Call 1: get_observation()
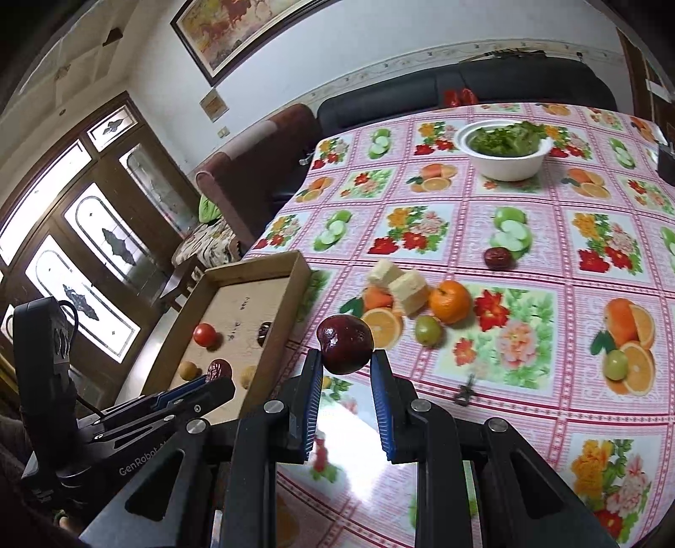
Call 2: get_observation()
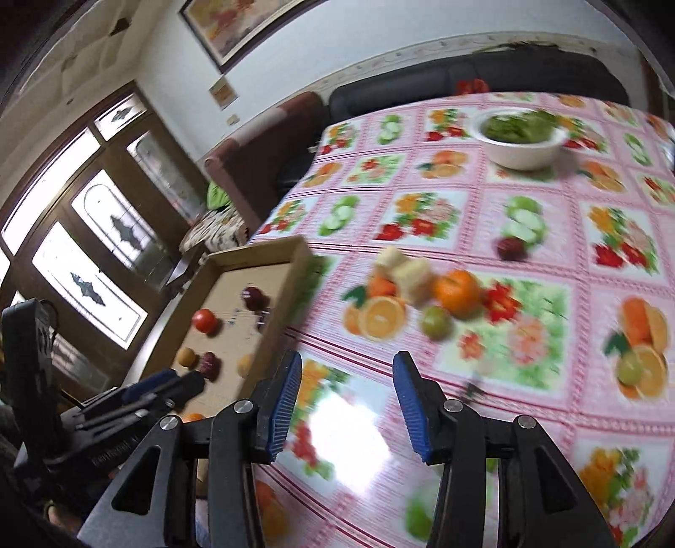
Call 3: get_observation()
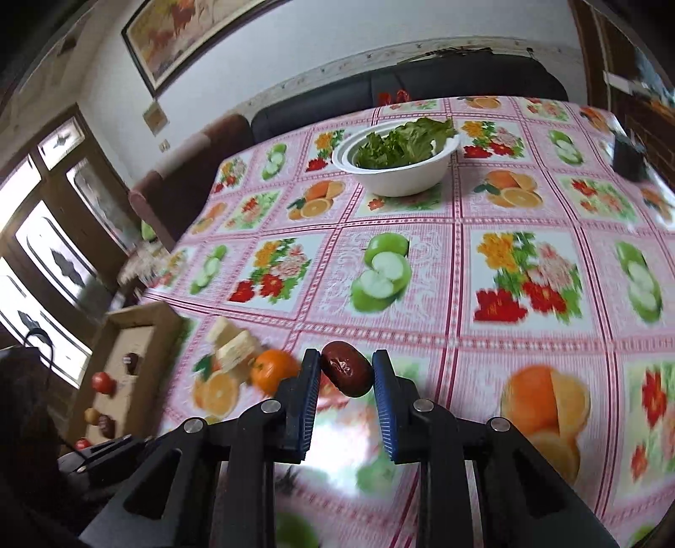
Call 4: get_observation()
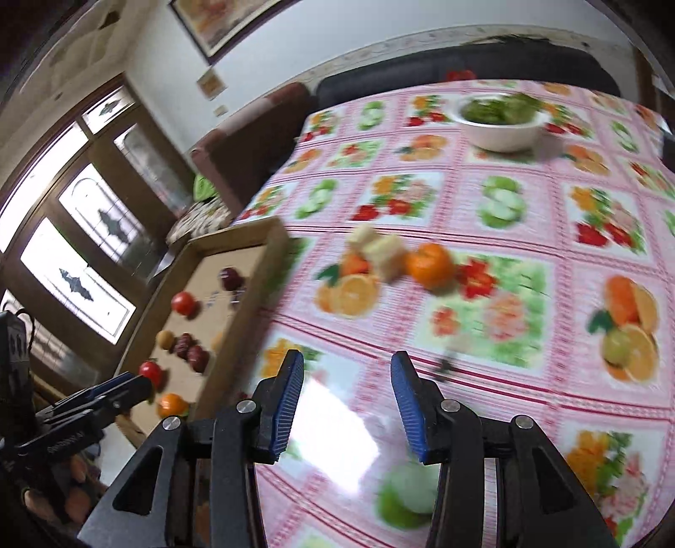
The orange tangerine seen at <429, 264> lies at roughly 18.0 cm from the camera.
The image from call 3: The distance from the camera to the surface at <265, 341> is 21.7 cm.
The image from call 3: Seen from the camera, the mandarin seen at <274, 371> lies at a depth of 16.0 cm.
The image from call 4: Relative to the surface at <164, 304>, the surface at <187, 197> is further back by 241.9 cm.
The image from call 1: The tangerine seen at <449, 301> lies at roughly 19.4 cm from the camera.
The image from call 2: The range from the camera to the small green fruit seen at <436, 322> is 18.5 cm.
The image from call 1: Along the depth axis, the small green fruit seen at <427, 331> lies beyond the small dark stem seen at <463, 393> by 3.1 cm.
